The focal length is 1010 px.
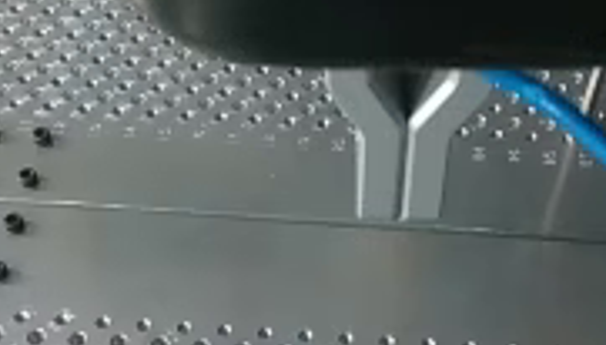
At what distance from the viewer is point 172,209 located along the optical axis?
547 mm

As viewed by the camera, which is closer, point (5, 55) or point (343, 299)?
point (343, 299)

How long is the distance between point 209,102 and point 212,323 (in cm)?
14.9

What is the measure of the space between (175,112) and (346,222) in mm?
125

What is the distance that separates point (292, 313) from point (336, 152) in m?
0.11

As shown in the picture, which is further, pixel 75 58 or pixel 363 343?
pixel 75 58

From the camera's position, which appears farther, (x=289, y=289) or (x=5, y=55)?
(x=5, y=55)

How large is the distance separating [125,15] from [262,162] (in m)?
0.15

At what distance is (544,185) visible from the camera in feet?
1.84

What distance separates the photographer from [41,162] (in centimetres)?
56.8

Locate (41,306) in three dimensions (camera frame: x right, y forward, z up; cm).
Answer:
(-12.9, 51.0, -6.6)

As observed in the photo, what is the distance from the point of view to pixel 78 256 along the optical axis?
52.8cm

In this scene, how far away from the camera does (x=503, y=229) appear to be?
0.54 m

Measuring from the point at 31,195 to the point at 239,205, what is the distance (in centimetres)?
11.2

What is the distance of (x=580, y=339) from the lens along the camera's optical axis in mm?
499

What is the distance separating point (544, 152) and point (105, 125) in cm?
25.1

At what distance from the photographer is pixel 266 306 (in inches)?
20.10

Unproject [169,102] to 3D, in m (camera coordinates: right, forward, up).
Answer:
(-0.079, 0.598, 0.041)

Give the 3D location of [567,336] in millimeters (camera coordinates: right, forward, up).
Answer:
(130, 500, -81)

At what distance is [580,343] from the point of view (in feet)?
1.63

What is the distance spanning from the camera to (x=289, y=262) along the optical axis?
526 mm
